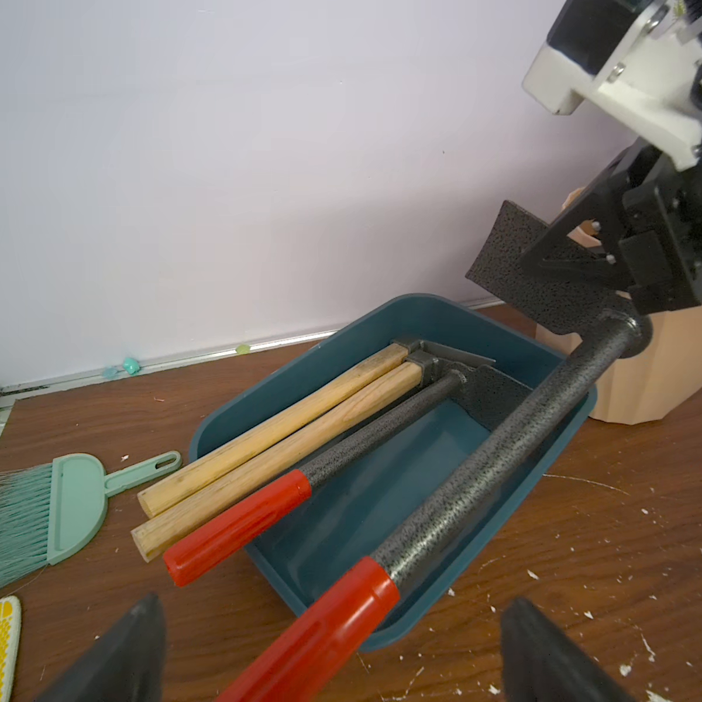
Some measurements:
distance from fingertips to the red grip at x=243, y=522	19.5 cm
the dark speckled metal shaft at x=508, y=449 side-to-side offset relative to the gripper	right: 8.4 cm
remaining fingertip advance to the dark speckled metal shaft at x=508, y=449	8.8 cm
